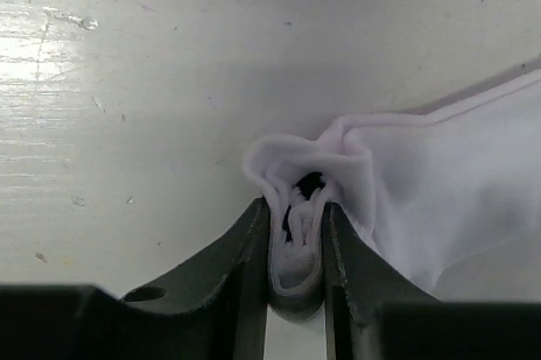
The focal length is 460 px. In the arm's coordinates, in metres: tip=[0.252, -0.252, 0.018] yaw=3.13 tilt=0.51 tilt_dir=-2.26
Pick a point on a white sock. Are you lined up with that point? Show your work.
White sock: pixel (506, 166)
Spot straight below the gripper: (299, 210)
Offset right in the picture ≈ 0.085 m
Offset up in the picture ≈ -0.001 m
Picture right, in the arm's axes = (cos(yaw), sin(yaw)) = (cos(3.13), sin(3.13)) = (-1.000, 0.012)
Picture up, in the arm's axes = (-sin(yaw), cos(yaw)) = (-0.012, -1.000)
Move = offset right · picture right + offset up · picture up = 0.085 · (-1.000, 0.012) + (-0.001) · (-0.012, -1.000) = (-0.085, 0.002) m
Goal = tip + move = (0.252, -0.252) + (-0.085, 0.002) = (0.167, -0.250) m
Length of the move = √((-0.085)² + 0.002²) = 0.085 m
Lined up (within 0.02 m)? 0.085 ≥ 0.02, so no
